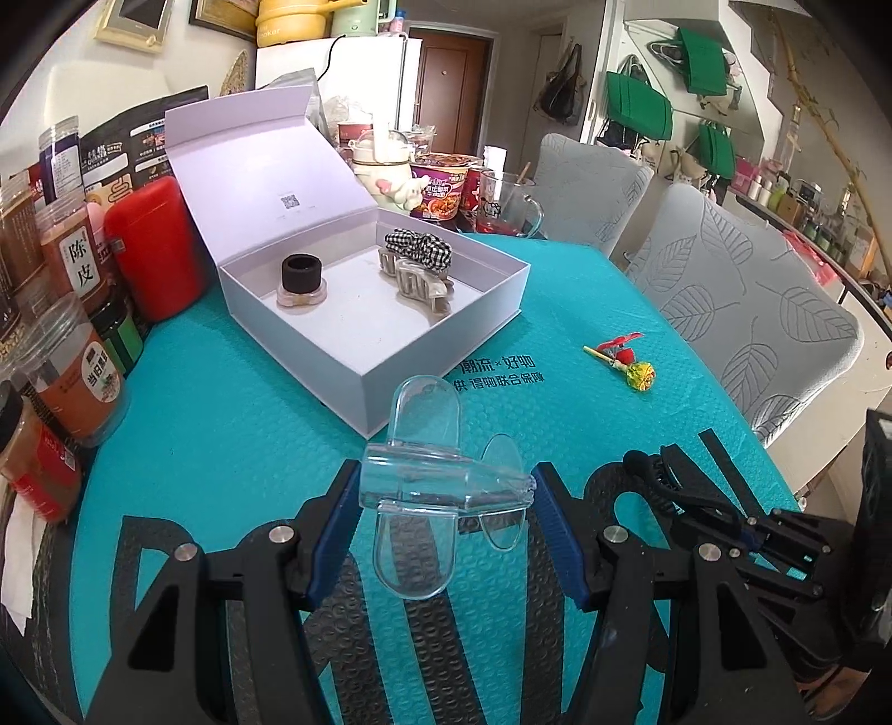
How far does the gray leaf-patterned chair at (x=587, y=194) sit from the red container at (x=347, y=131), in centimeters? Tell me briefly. roughly 60.5 cm
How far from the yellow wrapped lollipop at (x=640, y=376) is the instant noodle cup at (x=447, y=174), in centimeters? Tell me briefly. 42.9 cm
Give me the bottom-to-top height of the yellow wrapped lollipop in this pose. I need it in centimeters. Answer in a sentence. It's 2.4 cm tall.
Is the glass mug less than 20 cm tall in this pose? yes
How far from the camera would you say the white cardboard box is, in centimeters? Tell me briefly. 30.7 cm or so.
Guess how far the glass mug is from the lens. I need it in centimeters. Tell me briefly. About 45.1 cm from the camera.
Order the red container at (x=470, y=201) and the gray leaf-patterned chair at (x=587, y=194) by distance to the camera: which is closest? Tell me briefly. The red container, I think.
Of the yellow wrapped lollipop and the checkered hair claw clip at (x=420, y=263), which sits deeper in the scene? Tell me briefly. Probably the checkered hair claw clip.
